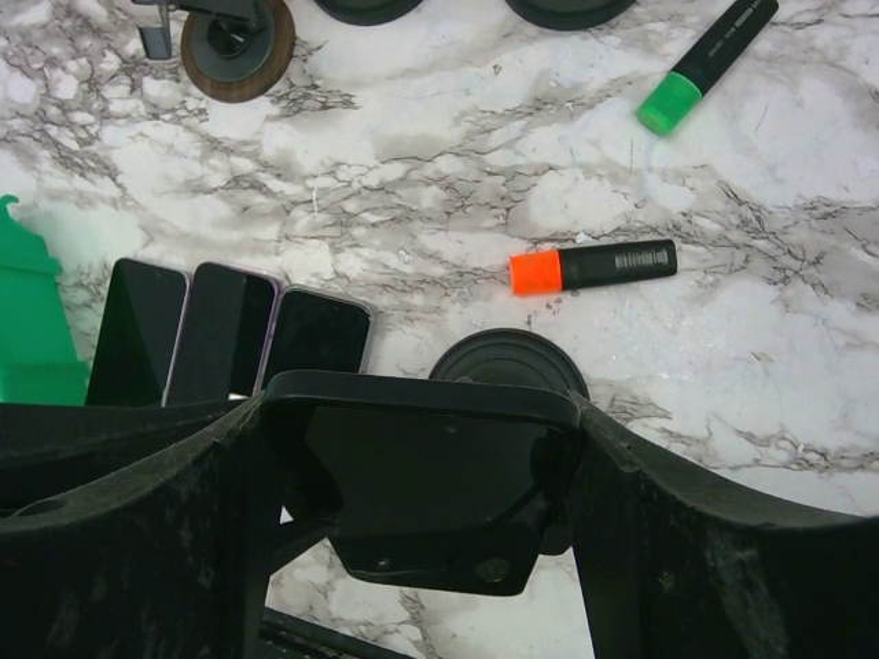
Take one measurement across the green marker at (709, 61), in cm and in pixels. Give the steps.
Physical span ~ 2.6 cm
Edges: (692, 46), (722, 73)
Span in the image = sqrt((722 - 692)**2 + (73 - 46)**2) = 40 px
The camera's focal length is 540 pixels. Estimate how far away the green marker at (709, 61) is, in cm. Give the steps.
Distance from the camera = focal length * physical span / span in the image = 540 * 2.6 / 40 = 35.1 cm
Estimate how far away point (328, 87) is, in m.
0.399
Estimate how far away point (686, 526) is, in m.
0.067
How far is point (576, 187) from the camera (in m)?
0.364
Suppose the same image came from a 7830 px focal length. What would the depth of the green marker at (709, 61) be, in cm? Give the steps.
Distance from the camera = focal length * physical span / span in the image = 7830 * 2.6 / 40 = 508.9 cm
